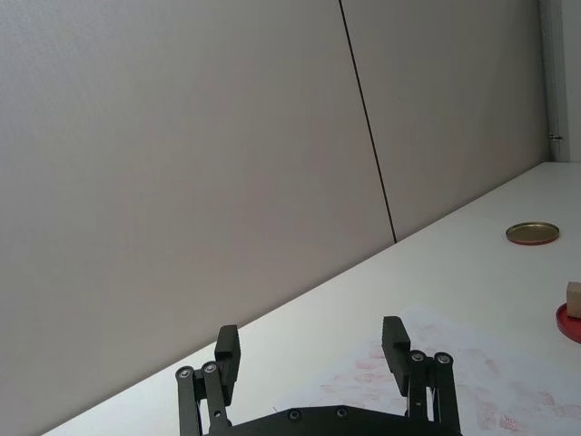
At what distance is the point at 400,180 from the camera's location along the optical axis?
63.0cm

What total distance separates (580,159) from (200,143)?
767mm

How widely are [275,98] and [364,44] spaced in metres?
0.177

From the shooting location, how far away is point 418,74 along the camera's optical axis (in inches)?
23.91

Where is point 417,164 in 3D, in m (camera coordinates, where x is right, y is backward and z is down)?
(0.229, -0.641, -0.098)

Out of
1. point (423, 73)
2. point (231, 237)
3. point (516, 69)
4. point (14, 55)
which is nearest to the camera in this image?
point (14, 55)

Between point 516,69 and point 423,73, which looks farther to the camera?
point 516,69

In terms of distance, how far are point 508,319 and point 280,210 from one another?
31.4 cm

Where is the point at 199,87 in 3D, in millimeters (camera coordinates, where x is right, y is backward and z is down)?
(-114, -450, -167)

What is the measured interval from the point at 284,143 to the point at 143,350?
0.338 metres

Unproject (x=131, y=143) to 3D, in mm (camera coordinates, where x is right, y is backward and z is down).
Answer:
(-190, -426, -91)

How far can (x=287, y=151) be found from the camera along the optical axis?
0.518 metres

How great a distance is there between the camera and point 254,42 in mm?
473

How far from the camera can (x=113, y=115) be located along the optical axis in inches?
16.26

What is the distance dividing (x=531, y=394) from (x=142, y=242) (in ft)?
1.417

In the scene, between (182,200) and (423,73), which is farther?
(423,73)

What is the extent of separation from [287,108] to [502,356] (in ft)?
1.292

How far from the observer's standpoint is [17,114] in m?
0.375

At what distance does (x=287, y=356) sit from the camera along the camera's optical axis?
1.394 feet

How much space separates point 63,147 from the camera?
397 mm

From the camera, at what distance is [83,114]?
1.312 ft

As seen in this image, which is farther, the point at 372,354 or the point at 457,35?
the point at 457,35

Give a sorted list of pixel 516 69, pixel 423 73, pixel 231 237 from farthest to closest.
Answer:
pixel 516 69, pixel 423 73, pixel 231 237
